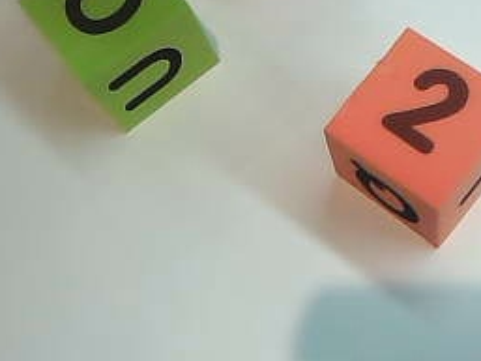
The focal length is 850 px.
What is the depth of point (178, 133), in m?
0.362
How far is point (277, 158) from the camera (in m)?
0.352
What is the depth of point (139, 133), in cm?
36.5
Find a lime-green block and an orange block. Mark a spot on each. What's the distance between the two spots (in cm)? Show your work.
Lime-green block: at (109, 12), depth: about 33.0 cm
Orange block: at (425, 133), depth: about 29.3 cm
Difference in the image plane: about 12.6 cm
Depth difference = 33.0 - 29.3 = 3.7 cm
Straight-line distance = sqrt(difference in the image plane^2 + depth difference^2) = sqrt(12.6^2 + 3.7^2) = 13.1 cm
